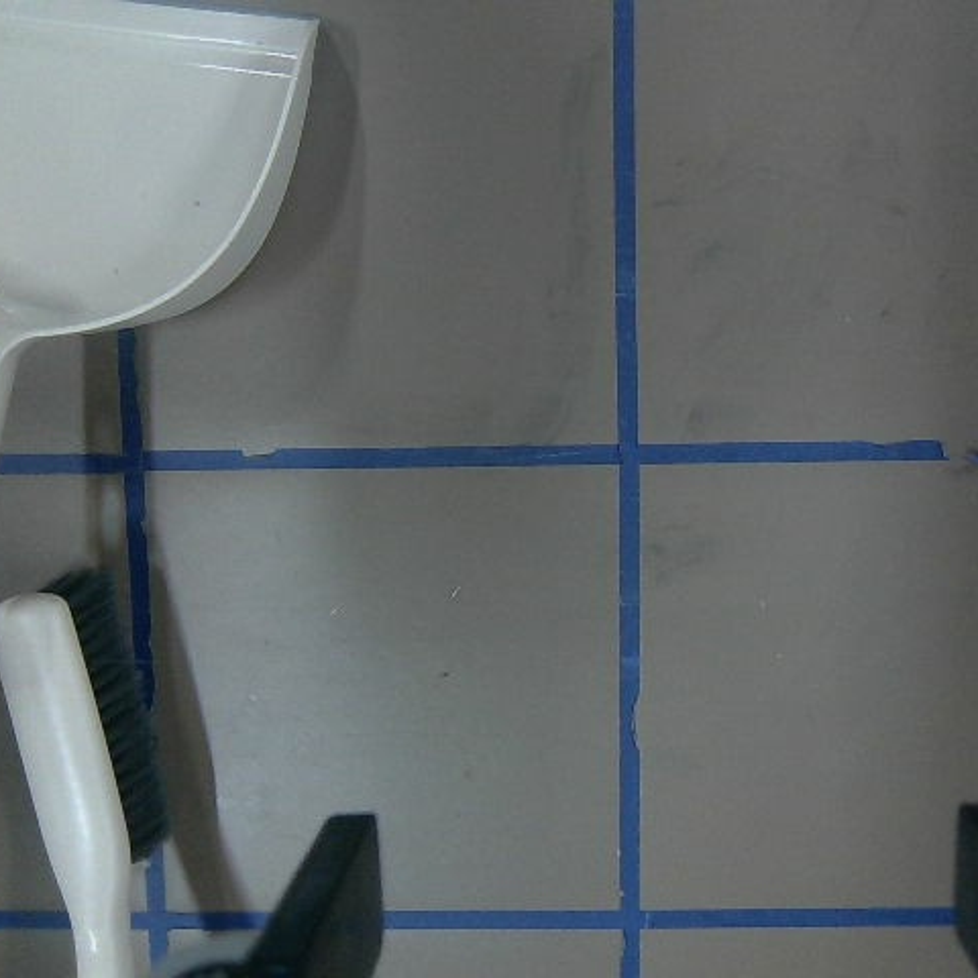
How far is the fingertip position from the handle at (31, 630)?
Looks like 36.2 centimeters.
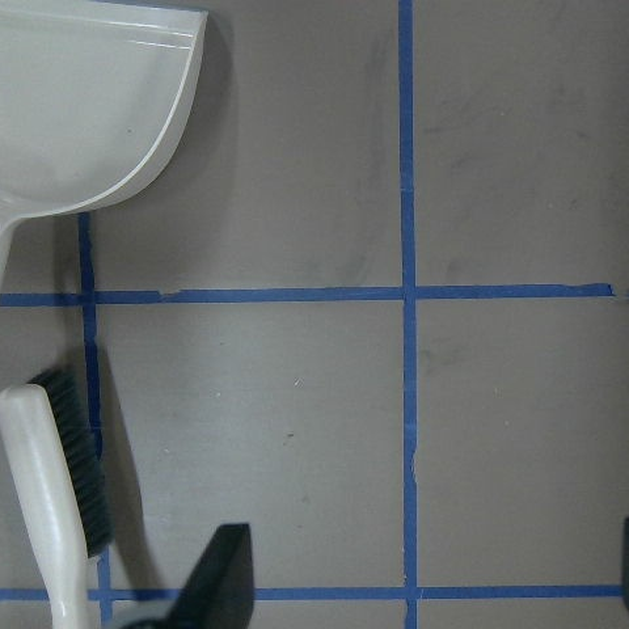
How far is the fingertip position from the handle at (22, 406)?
Looks like 36.1 centimeters.
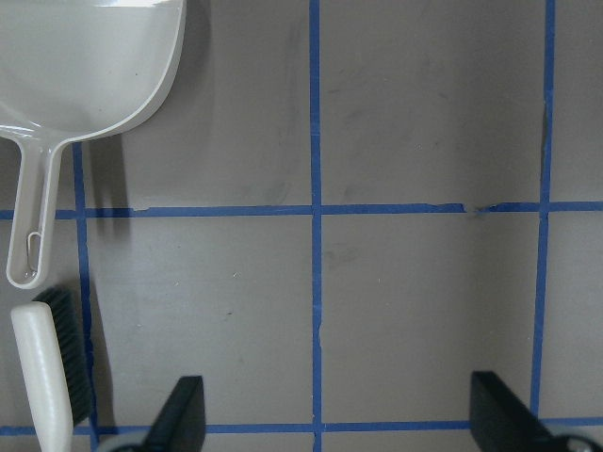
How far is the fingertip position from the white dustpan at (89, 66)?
Looks like 41.6 centimeters.
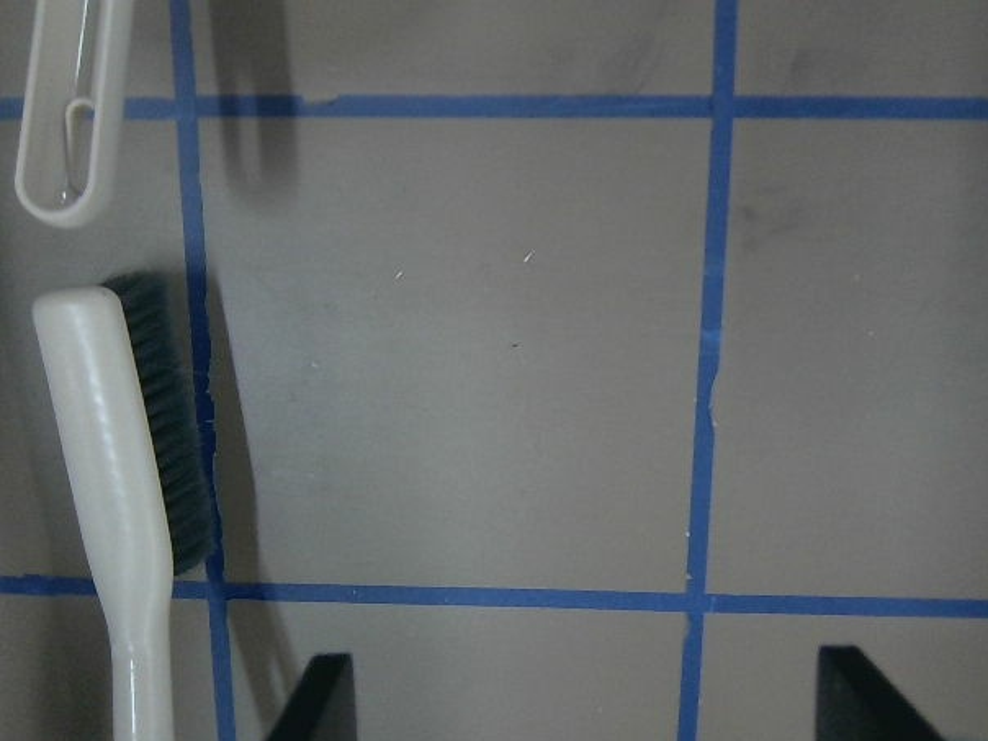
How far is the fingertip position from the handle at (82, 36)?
Looks like 27.8 centimeters.
